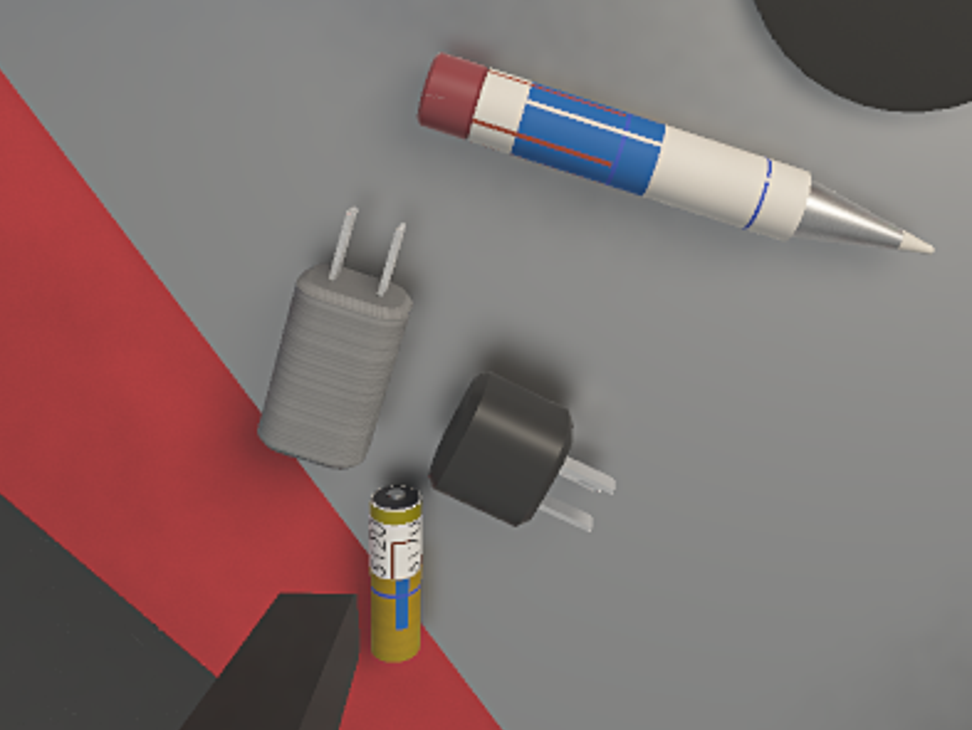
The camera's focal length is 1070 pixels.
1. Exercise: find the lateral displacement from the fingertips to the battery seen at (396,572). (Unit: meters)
left: 0.060
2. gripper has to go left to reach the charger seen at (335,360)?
yes
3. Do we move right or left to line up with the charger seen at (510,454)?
left
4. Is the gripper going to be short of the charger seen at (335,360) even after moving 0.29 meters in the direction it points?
no
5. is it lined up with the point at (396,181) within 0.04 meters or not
no
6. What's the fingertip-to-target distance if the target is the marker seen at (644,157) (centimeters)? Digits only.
16.2
